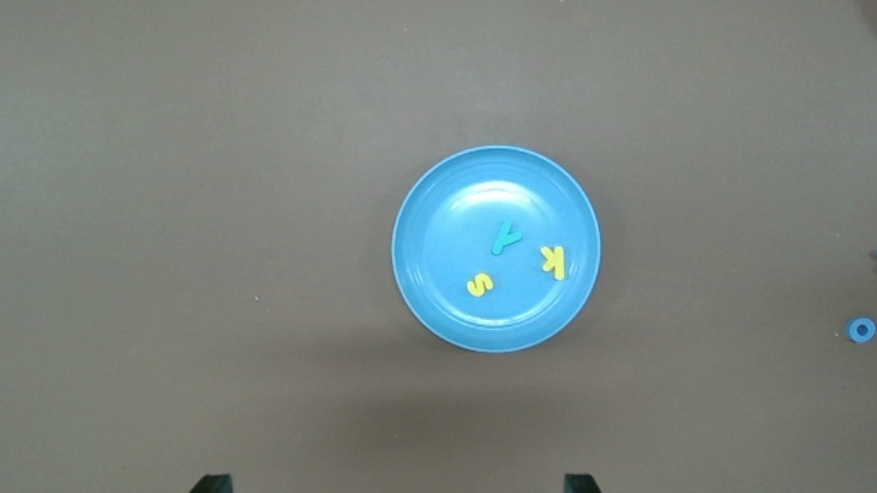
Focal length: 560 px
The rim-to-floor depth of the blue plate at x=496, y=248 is 17 mm.
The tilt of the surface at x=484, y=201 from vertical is 89 degrees.
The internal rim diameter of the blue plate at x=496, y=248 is 186 mm.
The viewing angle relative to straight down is 4 degrees.
